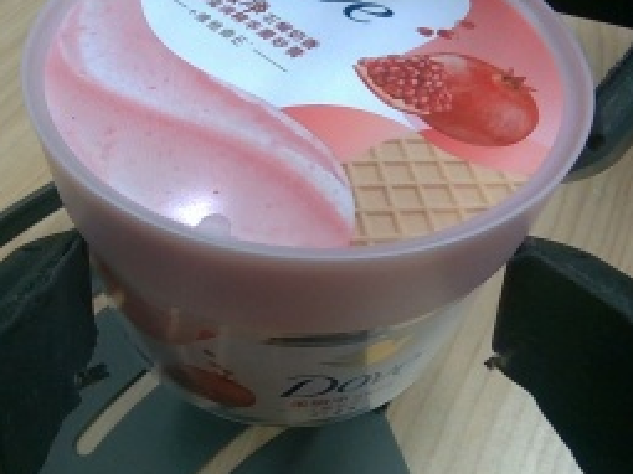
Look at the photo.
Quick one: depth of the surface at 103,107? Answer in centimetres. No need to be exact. About 7 cm from the camera.
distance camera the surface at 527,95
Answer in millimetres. Somewhere near 84 mm.
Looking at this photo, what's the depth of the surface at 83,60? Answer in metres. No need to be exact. Looks like 0.08 m.
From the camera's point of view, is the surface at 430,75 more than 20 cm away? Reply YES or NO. NO
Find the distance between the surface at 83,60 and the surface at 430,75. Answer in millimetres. Somewhere around 53 mm.
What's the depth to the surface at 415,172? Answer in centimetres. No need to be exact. 7 cm from the camera.
